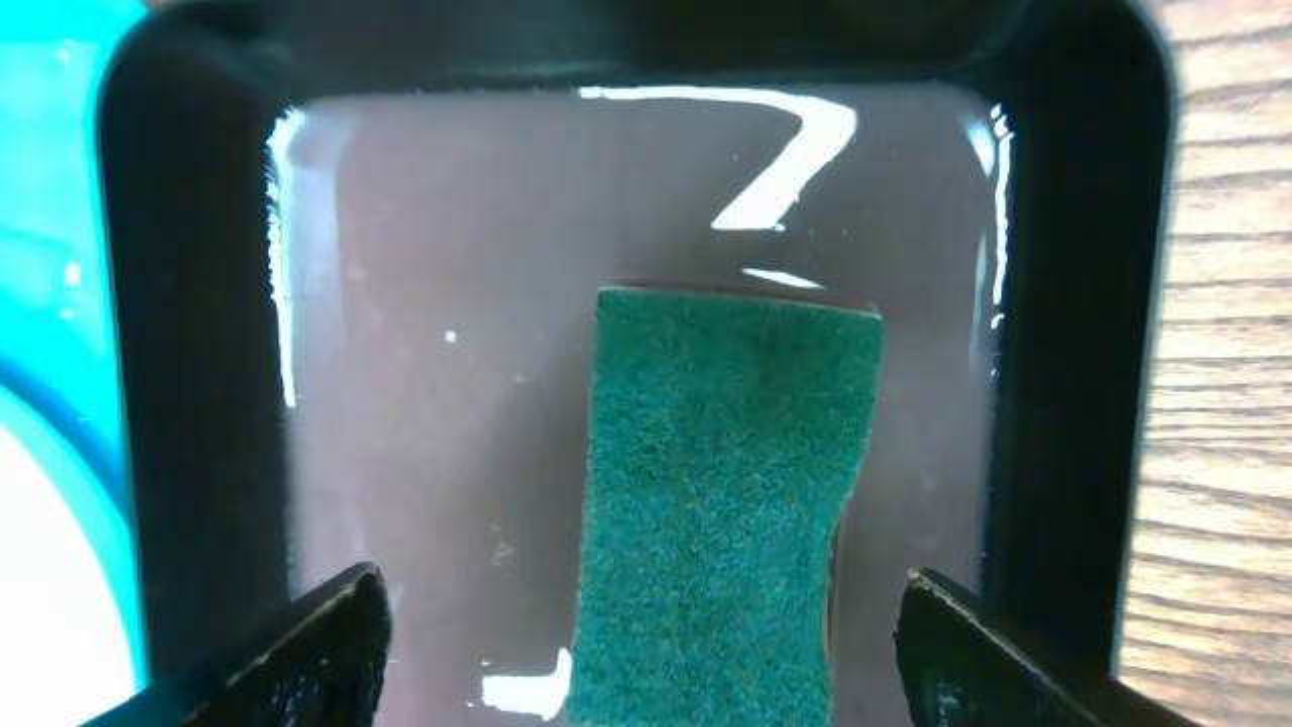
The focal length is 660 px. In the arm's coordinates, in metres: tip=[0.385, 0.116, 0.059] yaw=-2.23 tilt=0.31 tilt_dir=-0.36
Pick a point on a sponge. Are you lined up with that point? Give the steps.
Sponge: pixel (733, 376)
Spot straight below the gripper: (656, 514)
Error right in the picture ≈ 0.014 m
Error up in the picture ≈ 0.027 m
Picture right, in the arm's axes = (cos(yaw), sin(yaw)) = (cos(-2.23), sin(-2.23)) = (-0.612, -0.790)
Picture up, in the arm's axes = (-sin(yaw), cos(yaw)) = (0.790, -0.612)
Move = error right × picture right + error up × picture up = 0.014 × (-0.612, -0.790) + 0.027 × (0.790, -0.612) = (0.013, -0.028) m
Goal = tip + move = (0.385, 0.116) + (0.013, -0.028) = (0.398, 0.088) m
Length of the move = √(0.013² + (-0.028)²) = 0.031 m
Lined up (within 0.02 m)? 0.031 ≥ 0.02, so no
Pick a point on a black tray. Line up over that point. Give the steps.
Black tray: pixel (1060, 57)
Spot straight below the gripper: (656, 514)
Error right in the picture ≈ 0.070 m
Error up in the picture ≈ 0.086 m
Picture right, in the arm's axes = (cos(yaw), sin(yaw)) = (cos(-2.23), sin(-2.23)) = (-0.612, -0.790)
Picture up, in the arm's axes = (-sin(yaw), cos(yaw)) = (0.790, -0.612)
Move = error right × picture right + error up × picture up = 0.070 × (-0.612, -0.790) + 0.086 × (0.790, -0.612) = (0.025, -0.108) m
Goal = tip + move = (0.385, 0.116) + (0.025, -0.108) = (0.410, 0.008) m
Length of the move = √(0.025² + (-0.108)²) = 0.111 m
Lined up before the move (within 0.02 m)? 0.111 ≥ 0.02, so no
